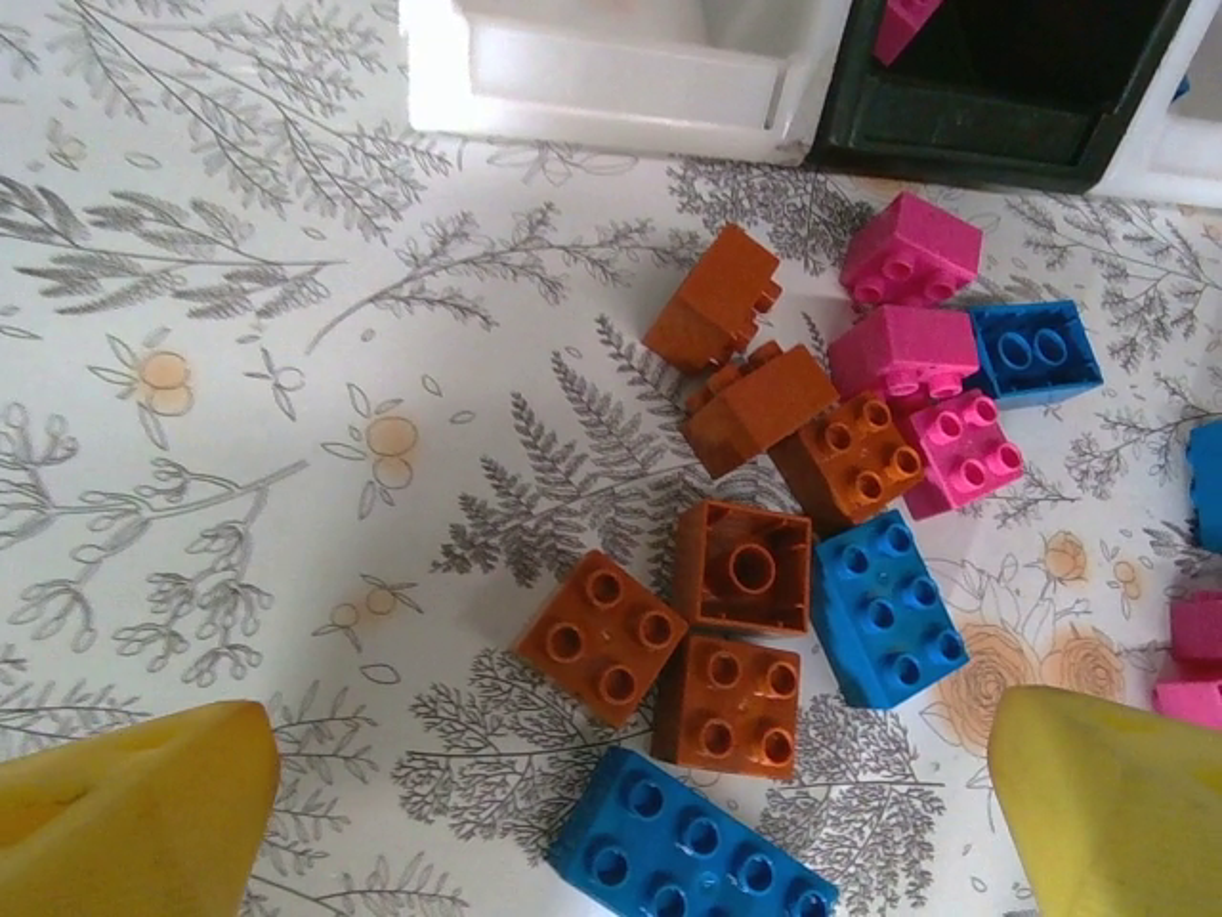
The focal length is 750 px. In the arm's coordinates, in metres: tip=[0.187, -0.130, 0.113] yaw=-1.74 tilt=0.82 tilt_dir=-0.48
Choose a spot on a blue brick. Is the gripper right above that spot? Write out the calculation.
Blue brick: pixel (884, 629)
Where the gripper would land: (501, 720)
Gap right in the picture ≈ 0.098 m
Gap up in the picture ≈ 0.022 m
Picture right, in the arm's axes = (cos(yaw), sin(yaw)) = (cos(-1.74), sin(-1.74)) = (-0.168, -0.986)
Picture up, in the arm's axes = (-sin(yaw), cos(yaw)) = (0.986, -0.168)
Move = gap right · picture right + gap up · picture up = 0.098 · (-0.168, -0.986) + 0.022 · (0.986, -0.168) = (0.005, -0.100) m
Goal = tip + move = (0.187, -0.130) + (0.005, -0.100) = (0.192, -0.230) m
Length of the move = √(0.005² + (-0.100)²) = 0.100 m
Lined up (within 0.02 m)? 0.100 ≥ 0.02, so no
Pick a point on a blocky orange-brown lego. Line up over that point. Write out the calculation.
Blocky orange-brown lego: pixel (604, 635)
Where the gripper would land: (501, 720)
Gap right in the picture ≈ 0.021 m
Gap up in the picture ≈ 0.020 m
Picture right, in the arm's axes = (cos(yaw), sin(yaw)) = (cos(-1.74), sin(-1.74)) = (-0.168, -0.986)
Picture up, in the arm's axes = (-sin(yaw), cos(yaw)) = (0.986, -0.168)
Move = gap right · picture right + gap up · picture up = 0.021 · (-0.168, -0.986) + 0.020 · (0.986, -0.168) = (0.016, -0.024) m
Goal = tip + move = (0.187, -0.130) + (0.016, -0.024) = (0.203, -0.154) m
Length of the move = √(0.016² + (-0.024)²) = 0.029 m
Lined up to begin with (within 0.02 m)? 0.029 ≥ 0.02, so no
